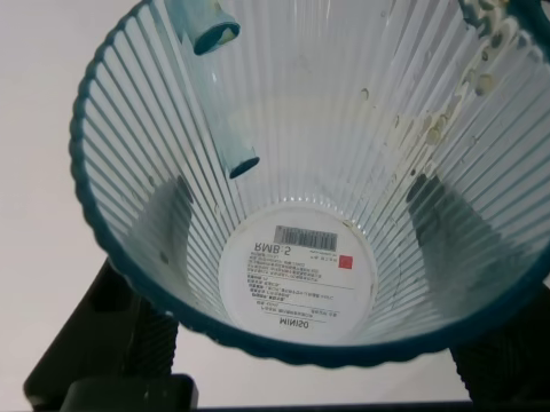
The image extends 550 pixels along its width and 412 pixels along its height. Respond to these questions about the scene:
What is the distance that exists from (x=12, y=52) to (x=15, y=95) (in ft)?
0.112

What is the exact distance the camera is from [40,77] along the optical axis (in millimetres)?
290

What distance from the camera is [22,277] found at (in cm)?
29.9

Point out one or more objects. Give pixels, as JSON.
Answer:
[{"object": "cup", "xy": [330, 182]}]

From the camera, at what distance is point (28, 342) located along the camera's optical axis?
0.990ft

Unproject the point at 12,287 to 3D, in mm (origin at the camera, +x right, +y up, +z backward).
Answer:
(-216, -68, -300)

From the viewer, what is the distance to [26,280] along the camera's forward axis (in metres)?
0.299

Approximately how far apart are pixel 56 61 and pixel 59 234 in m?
0.138

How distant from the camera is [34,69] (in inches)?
11.40

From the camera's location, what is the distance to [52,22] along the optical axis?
285 mm

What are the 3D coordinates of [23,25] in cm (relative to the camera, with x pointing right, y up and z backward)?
(-19.9, 14.3, -28.8)

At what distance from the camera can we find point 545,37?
5.26 inches

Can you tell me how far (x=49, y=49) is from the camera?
0.287m

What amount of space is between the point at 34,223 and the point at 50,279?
0.047 m
